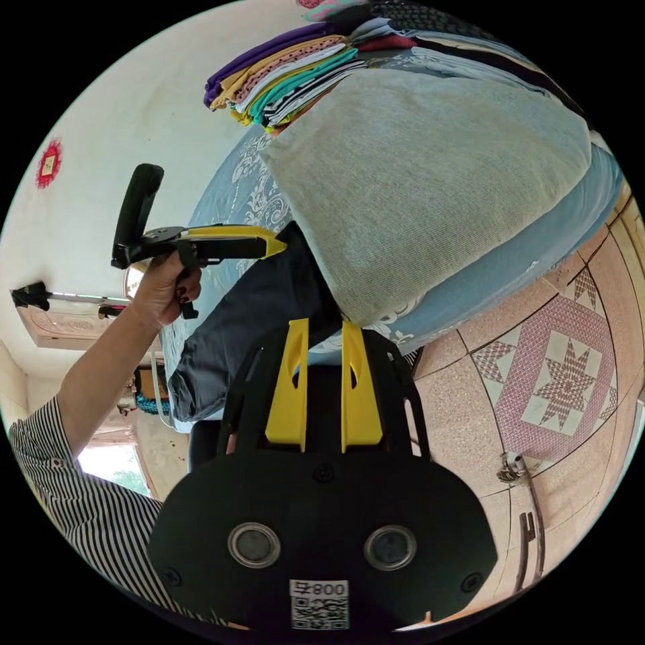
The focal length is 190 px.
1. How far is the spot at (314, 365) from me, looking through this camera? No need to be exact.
About 0.26 m
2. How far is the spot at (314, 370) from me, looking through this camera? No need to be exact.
About 0.26 m
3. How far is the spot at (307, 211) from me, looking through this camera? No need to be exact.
About 0.17 m
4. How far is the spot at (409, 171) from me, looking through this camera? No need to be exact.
About 0.13 m
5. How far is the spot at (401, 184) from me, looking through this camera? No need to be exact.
About 0.13 m
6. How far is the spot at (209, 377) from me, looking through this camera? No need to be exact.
About 0.44 m
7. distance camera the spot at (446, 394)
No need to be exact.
About 0.60 m
